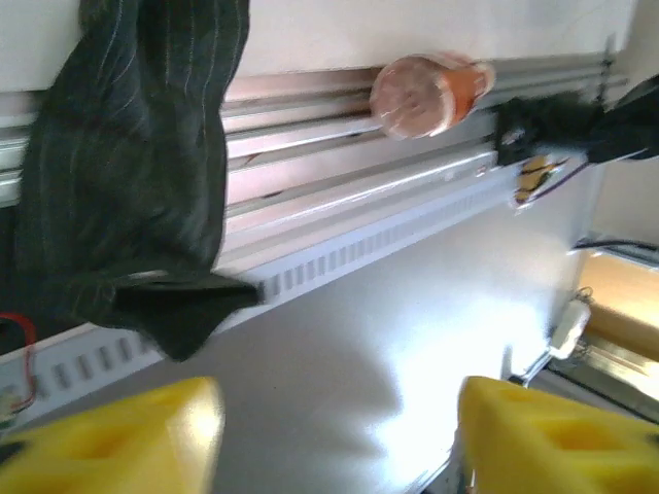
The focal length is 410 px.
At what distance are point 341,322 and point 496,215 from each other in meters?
0.258

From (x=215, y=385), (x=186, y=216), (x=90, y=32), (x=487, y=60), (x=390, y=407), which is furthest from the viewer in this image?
(x=390, y=407)

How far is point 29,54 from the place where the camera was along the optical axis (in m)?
0.167

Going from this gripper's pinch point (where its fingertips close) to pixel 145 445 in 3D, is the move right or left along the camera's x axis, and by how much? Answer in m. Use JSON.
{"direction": "left", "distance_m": 0.031}

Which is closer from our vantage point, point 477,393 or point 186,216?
point 477,393

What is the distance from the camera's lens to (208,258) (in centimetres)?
24.7

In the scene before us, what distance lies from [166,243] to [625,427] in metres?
0.211

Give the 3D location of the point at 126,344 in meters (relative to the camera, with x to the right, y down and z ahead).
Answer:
(-0.121, 0.058, 0.238)

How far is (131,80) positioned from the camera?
0.184 metres

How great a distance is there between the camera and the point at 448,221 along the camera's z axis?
43.0cm

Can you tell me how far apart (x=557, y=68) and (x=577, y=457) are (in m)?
0.539

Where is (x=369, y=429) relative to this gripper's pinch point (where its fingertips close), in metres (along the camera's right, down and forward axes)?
(0.044, 0.179, 0.377)

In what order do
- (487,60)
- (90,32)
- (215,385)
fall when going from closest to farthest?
1. (90,32)
2. (215,385)
3. (487,60)

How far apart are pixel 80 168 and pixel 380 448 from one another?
46.8cm

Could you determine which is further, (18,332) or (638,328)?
(638,328)

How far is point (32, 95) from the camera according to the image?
17.2cm

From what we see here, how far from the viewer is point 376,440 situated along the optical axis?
1.618 feet

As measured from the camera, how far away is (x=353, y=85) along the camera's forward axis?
285 millimetres

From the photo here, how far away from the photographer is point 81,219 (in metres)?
0.196

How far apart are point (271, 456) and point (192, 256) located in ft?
0.755

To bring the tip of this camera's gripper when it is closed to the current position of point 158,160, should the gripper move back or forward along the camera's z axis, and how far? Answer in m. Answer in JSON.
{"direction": "forward", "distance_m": 0.113}

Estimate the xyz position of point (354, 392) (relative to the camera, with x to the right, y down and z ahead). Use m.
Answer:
(0.026, 0.153, 0.424)

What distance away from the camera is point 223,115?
0.230 meters

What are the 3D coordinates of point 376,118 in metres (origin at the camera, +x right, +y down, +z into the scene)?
(0.034, -0.093, 0.294)

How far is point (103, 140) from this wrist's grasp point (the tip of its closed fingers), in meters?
0.165

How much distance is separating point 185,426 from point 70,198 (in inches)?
6.23

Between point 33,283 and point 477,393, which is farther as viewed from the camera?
point 33,283
